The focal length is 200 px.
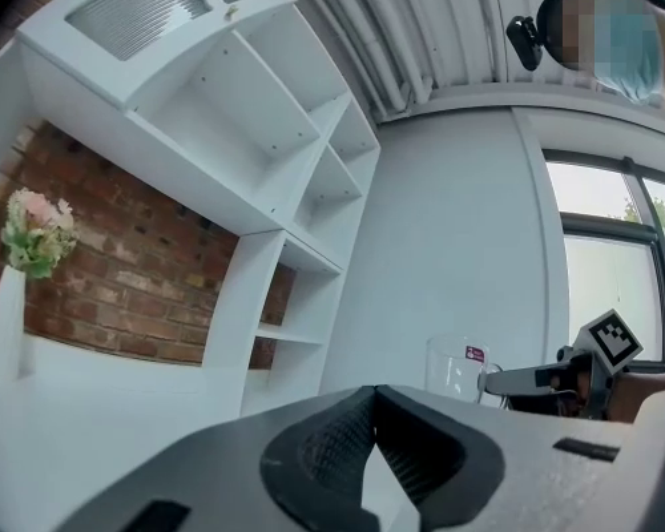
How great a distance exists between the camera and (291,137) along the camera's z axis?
2.039 ft

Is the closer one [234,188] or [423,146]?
[234,188]

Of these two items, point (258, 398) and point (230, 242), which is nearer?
point (258, 398)

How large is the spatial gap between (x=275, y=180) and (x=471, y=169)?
1.066 meters

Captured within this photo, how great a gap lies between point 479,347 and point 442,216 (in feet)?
3.113

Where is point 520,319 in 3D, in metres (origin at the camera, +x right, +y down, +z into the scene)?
(0.738, 0.201, 0.565)

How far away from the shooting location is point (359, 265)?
111.3 cm

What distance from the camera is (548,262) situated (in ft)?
1.829

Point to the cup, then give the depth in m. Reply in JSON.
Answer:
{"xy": [458, 370], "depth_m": 0.162}

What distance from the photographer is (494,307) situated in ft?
2.123

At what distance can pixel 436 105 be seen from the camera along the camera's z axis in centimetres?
124.4

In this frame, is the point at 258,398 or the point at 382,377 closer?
the point at 258,398

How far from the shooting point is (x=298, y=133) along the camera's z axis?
0.600m

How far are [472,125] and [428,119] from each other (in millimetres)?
382

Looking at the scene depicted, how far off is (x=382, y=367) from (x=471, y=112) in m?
1.907

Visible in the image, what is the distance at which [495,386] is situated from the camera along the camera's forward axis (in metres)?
0.160

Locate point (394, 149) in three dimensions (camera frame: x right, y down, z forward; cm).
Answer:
(43.4, -89.3, 138.0)

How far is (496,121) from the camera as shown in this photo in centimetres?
98.8
